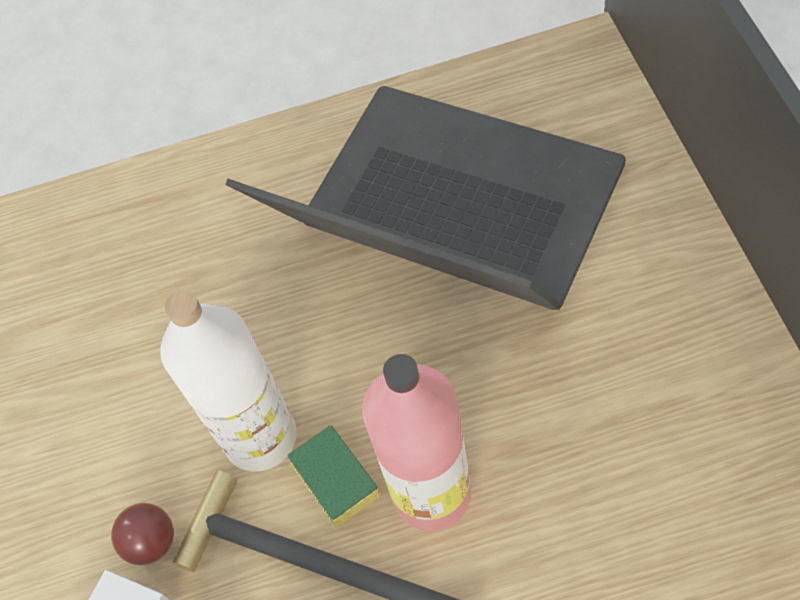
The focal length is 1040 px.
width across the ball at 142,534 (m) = 0.065
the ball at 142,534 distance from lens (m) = 1.103
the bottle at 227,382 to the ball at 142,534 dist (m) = 0.224
